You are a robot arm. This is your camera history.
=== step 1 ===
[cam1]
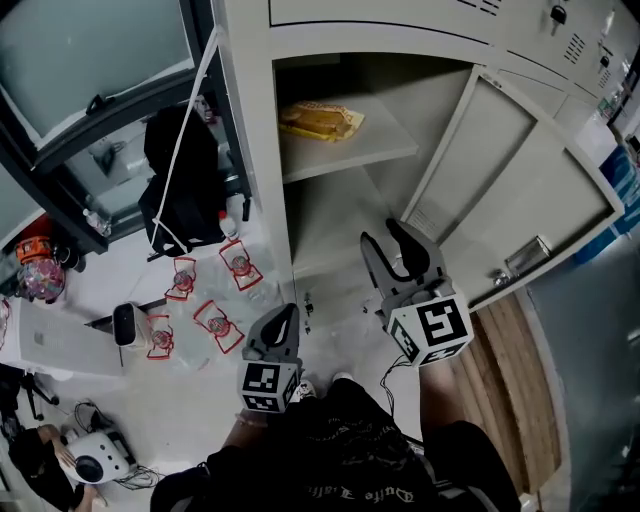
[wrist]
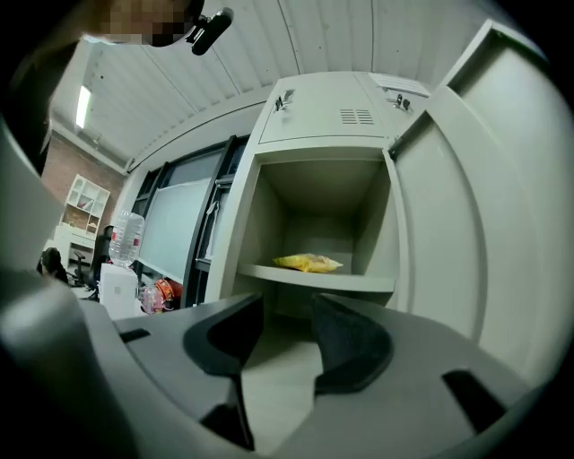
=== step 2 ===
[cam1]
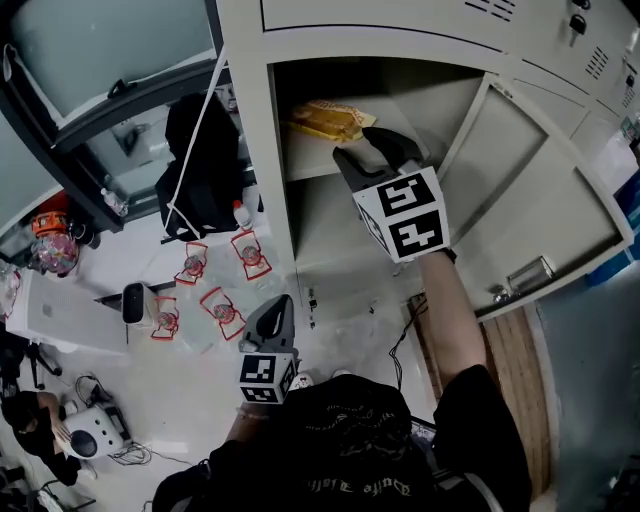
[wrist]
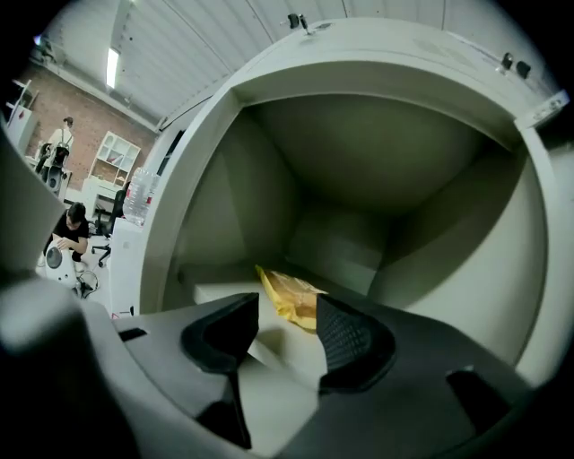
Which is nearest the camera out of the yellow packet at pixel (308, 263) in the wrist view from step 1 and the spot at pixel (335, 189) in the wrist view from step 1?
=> yellow packet at pixel (308, 263) in the wrist view from step 1
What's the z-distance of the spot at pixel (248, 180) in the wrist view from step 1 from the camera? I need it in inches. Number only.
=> 9.3
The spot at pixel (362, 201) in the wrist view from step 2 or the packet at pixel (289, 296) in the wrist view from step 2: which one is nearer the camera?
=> packet at pixel (289, 296) in the wrist view from step 2
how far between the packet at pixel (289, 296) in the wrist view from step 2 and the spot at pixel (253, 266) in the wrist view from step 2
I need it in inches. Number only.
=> 5.7
